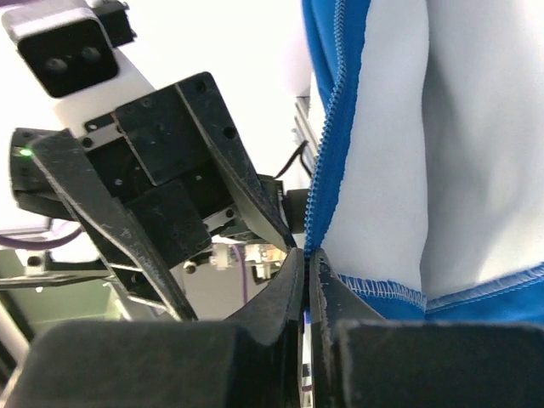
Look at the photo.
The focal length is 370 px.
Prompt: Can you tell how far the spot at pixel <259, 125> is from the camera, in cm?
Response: I'd estimate 78.5 centimetres.

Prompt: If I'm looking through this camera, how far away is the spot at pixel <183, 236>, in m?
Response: The depth is 0.235 metres.

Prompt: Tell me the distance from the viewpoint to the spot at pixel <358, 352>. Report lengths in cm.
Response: Estimated at 3.1 centimetres.

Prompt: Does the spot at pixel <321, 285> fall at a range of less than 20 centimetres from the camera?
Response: yes

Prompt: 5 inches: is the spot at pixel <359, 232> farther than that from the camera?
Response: yes

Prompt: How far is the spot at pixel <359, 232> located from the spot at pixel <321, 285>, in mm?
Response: About 74 millimetres, straight-line.

